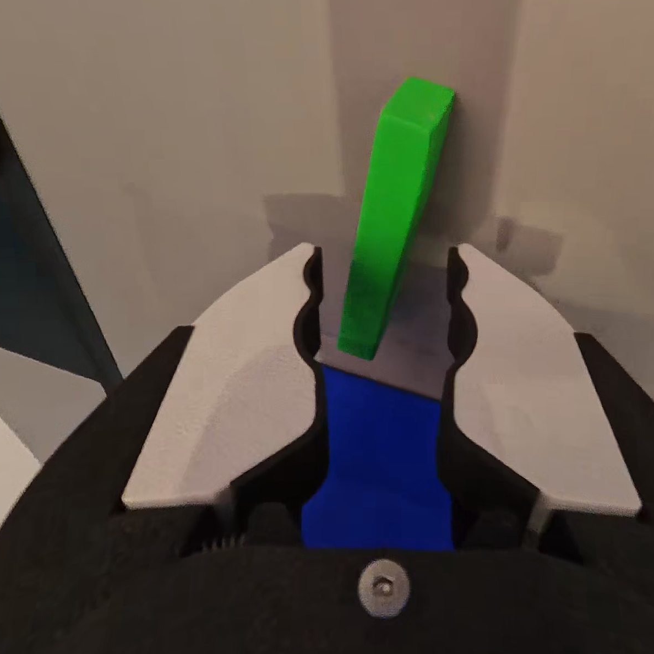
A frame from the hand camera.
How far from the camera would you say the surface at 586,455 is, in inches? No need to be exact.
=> 3 inches
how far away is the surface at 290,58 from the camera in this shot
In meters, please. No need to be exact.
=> 0.12 meters
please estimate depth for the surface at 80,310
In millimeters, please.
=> 278 millimeters
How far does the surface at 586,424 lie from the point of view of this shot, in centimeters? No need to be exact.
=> 7 centimeters
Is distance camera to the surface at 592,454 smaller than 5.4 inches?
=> yep
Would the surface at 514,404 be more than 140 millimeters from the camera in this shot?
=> nope
